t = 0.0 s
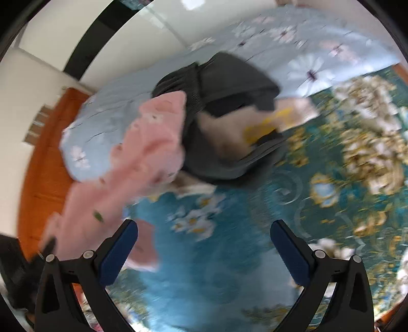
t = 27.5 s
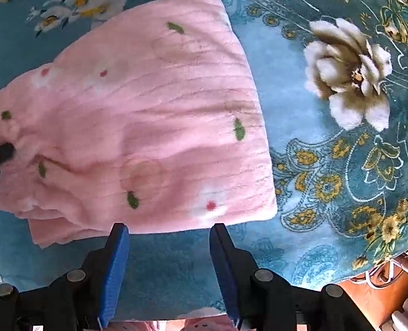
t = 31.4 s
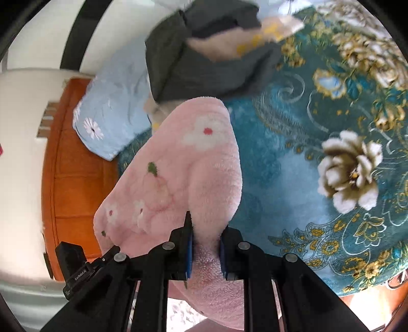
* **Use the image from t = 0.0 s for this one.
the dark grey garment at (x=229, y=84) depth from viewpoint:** 35 centimetres
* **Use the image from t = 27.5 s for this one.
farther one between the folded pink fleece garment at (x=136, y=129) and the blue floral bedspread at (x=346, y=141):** The blue floral bedspread
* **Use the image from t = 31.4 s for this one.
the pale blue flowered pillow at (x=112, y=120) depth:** 73 centimetres
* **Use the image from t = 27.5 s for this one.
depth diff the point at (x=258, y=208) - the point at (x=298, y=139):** -4 centimetres
